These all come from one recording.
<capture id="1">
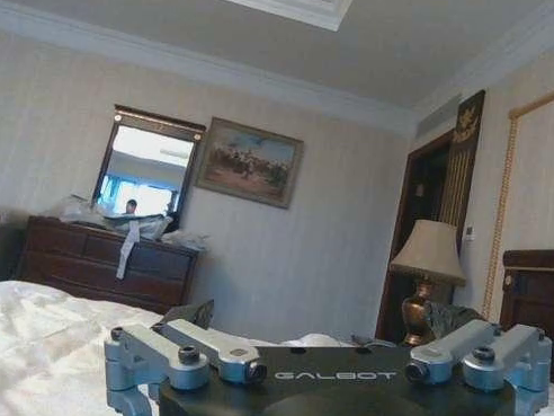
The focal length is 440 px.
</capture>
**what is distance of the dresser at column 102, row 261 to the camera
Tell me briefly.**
Maybe 3.11 m.

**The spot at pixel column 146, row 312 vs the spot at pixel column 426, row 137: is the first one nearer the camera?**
Yes.

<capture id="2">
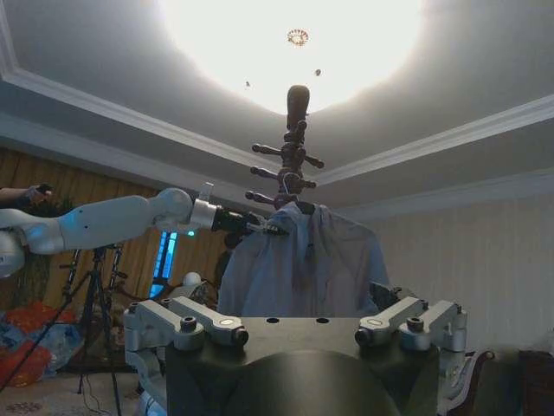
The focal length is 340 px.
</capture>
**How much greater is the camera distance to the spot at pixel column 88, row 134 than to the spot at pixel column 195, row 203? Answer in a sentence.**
I'd say 3.06 m.

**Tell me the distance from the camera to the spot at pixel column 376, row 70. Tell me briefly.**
Maybe 2.36 m.

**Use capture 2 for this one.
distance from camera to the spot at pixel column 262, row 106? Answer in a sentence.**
The spot at pixel column 262, row 106 sits about 3.05 m away.

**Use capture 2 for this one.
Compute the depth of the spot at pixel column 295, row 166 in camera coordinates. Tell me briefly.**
About 1.15 m.

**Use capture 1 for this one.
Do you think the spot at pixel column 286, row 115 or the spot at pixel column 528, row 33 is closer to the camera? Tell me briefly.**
The spot at pixel column 528, row 33.

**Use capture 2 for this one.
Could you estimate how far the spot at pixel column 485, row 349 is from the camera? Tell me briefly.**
Maybe 2.58 m.

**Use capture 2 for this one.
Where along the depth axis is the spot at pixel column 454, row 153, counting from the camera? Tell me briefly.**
Close to 3.09 m.

